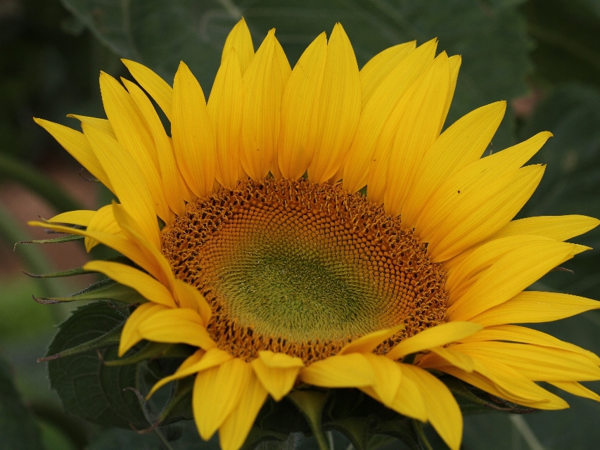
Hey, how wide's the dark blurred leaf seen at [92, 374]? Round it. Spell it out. five centimetres
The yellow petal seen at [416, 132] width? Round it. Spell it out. two centimetres
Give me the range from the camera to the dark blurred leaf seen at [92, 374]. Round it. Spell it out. forty-seven centimetres
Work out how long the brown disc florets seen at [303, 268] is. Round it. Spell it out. twelve centimetres
